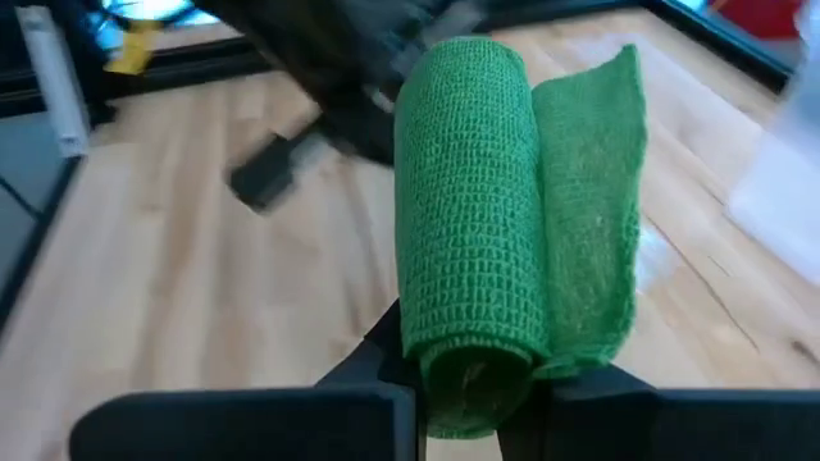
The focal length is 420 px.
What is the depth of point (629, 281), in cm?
6.7
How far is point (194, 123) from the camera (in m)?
0.456
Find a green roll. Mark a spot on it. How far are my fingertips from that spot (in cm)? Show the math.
Where the fingertips would meet: pixel (458, 302), depth: about 10.9 cm
Green roll: pixel (519, 159), depth: about 8.0 cm
Ahead = object depth - fingertip depth = 8.0 - 10.9 = -2.9 cm
Right of the fingertips: about 0.9 cm
Down from the fingertips: about -3.2 cm
Distance = sqrt(ahead^2 + right^2 + down^2) = sqrt((-2.9)^2 + 0.9^2 + (-3.2)^2) = 4.4 cm
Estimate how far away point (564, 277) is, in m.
0.072
